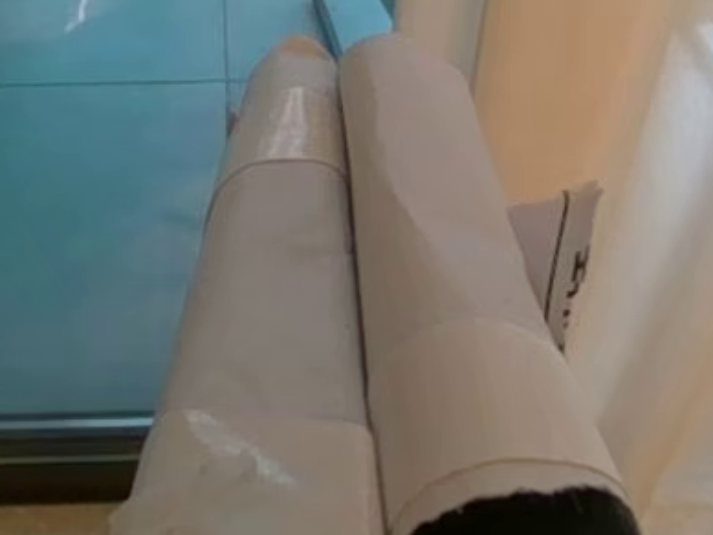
The spot at column 24, row 418 has a depth from the camera of 128.9 cm.
By my estimate, the spot at column 554, row 96 is 65.0 cm from the camera.
From the lens, the spot at column 116, row 469 is about 131.1 cm away.
Going straight from the spot at column 624, row 407 to the spot at column 471, row 22 covers 46.4 cm.
As the crow flies, the spot at column 688, row 495 to the spot at column 116, row 469 is 60.1 cm.
